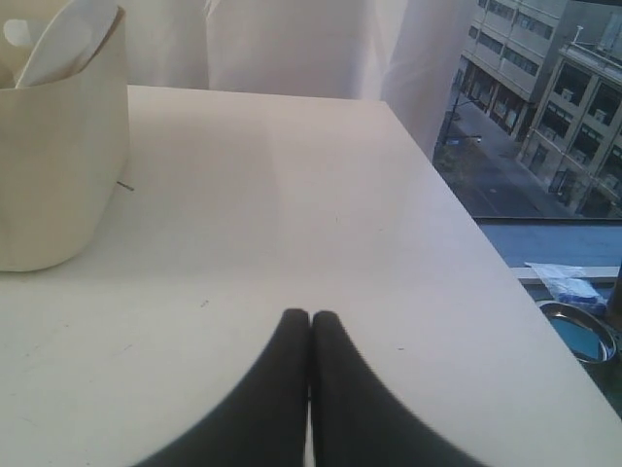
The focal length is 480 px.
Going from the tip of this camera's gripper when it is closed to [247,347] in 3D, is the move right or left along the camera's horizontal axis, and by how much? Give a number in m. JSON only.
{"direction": "left", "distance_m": 0.040}

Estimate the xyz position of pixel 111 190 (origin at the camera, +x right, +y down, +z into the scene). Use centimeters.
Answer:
(-17.3, -2.1, 42.1)

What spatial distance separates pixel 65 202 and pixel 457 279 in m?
0.303

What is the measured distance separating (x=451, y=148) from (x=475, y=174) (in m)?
0.255

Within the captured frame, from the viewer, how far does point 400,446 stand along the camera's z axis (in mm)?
64

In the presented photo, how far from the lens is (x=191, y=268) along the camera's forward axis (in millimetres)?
369

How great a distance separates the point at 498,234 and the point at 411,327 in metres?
1.407

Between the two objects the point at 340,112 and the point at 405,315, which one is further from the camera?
the point at 340,112

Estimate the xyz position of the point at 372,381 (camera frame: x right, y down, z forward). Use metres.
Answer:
(0.011, 0.029, 0.084)

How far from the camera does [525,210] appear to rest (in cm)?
191.8

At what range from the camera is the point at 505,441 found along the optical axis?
278mm

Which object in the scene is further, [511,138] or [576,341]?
[511,138]

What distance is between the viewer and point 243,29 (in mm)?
697

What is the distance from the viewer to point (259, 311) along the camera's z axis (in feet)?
1.115

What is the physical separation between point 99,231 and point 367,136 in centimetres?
34.3

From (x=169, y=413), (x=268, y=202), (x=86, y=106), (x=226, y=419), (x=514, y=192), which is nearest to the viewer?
(x=226, y=419)

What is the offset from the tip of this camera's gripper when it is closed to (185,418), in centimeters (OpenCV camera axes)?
(-6.9, 8.1, 14.8)

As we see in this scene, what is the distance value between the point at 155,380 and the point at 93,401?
0.033 meters

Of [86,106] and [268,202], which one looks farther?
[268,202]

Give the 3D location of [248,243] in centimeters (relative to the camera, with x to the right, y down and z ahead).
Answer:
(-5.2, 2.4, 40.1)

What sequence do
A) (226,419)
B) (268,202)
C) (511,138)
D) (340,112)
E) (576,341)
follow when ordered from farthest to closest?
(511,138), (576,341), (340,112), (268,202), (226,419)

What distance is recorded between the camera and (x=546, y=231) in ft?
5.562

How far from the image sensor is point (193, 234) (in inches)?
15.85

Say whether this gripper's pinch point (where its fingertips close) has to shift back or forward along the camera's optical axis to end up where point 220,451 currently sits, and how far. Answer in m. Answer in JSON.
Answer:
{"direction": "back", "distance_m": 0.060}

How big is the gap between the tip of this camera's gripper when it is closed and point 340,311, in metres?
0.233

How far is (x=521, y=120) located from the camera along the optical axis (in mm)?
2433

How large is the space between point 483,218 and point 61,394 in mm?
1631
